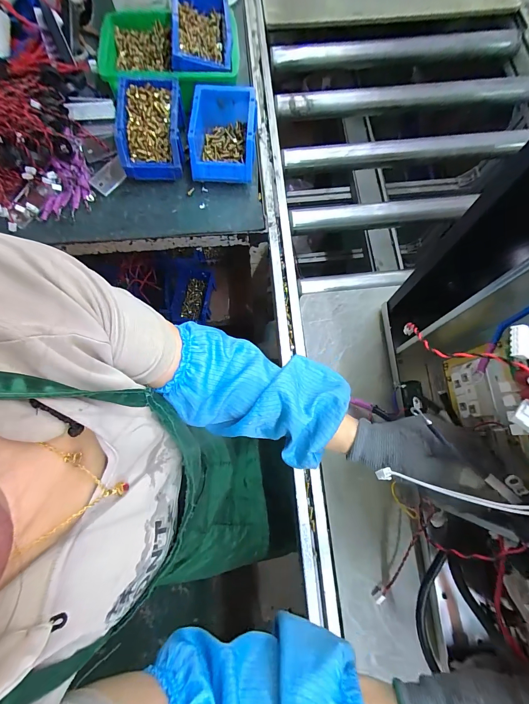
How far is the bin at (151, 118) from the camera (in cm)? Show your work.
Edge pixels: (149, 80), (149, 181)
Real size ≈ 18.4 cm
Apparent size = 181 - 80 = 101 px
Focal length ≈ 310 px
Depth = focal length * real size / apparent size = 310 * 18.4 / 101 = 56.5 cm
